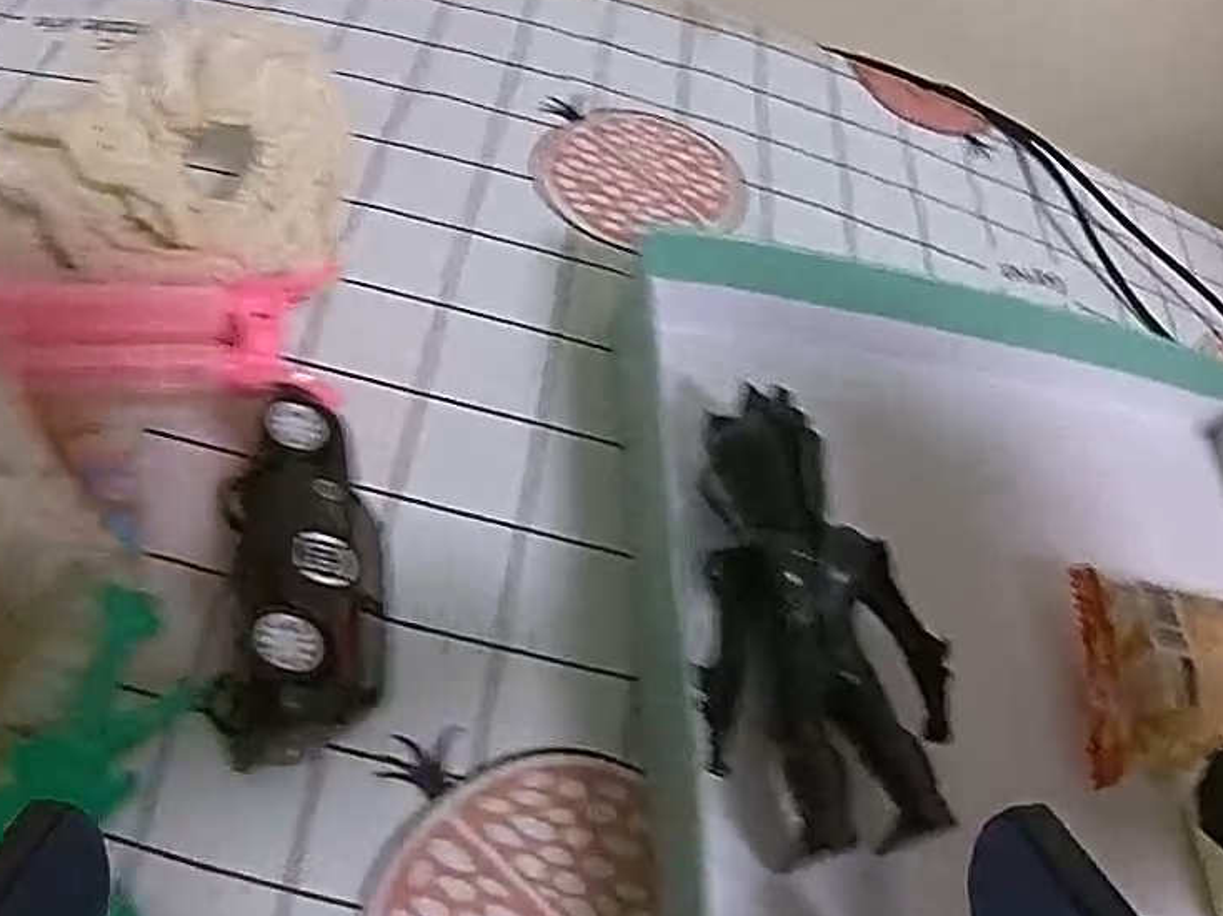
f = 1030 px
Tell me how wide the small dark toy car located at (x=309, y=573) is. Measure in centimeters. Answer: about 2.8 centimeters
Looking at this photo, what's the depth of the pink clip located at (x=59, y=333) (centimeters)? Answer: about 17.9 centimeters
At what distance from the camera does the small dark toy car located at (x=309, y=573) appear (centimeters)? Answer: about 17.2 centimeters
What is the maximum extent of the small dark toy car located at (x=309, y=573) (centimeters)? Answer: about 6.5 centimeters
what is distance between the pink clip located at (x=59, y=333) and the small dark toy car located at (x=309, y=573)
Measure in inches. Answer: about 2.7 inches
